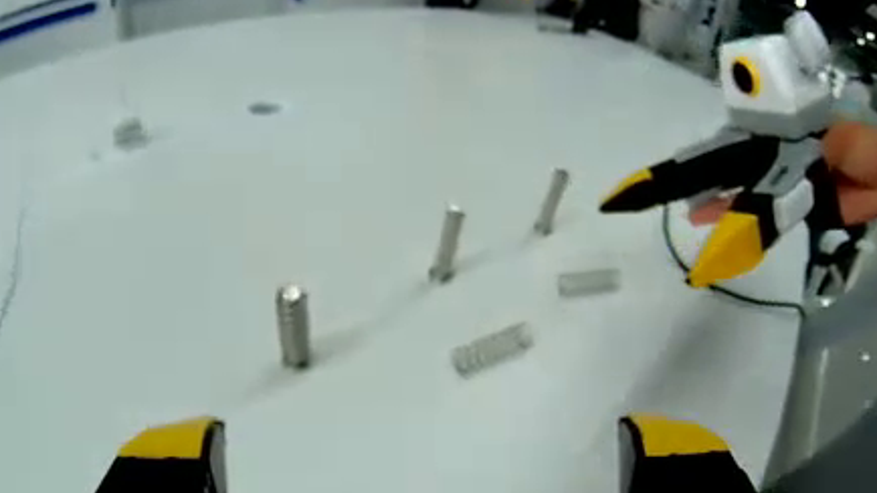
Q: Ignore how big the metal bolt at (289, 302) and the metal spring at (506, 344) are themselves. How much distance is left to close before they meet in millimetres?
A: approx. 82 mm
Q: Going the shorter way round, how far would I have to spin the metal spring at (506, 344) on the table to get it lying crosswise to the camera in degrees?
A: approx. 27 deg
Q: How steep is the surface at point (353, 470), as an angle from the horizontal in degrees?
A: approx. 0 deg
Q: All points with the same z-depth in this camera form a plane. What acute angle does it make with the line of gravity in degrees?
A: approx. 39 deg
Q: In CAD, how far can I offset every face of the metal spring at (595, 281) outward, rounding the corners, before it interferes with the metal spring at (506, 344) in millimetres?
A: approx. 54 mm
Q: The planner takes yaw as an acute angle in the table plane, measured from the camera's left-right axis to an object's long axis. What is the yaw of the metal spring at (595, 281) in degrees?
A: approx. 13 deg
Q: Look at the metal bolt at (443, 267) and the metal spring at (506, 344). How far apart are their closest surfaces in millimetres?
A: approx. 56 mm
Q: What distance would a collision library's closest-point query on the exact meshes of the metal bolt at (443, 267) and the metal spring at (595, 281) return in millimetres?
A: approx. 78 mm
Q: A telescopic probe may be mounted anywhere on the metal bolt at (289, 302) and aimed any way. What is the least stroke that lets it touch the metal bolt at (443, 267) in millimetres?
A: approx. 103 mm
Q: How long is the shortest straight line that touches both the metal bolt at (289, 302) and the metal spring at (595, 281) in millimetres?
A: approx. 179 mm
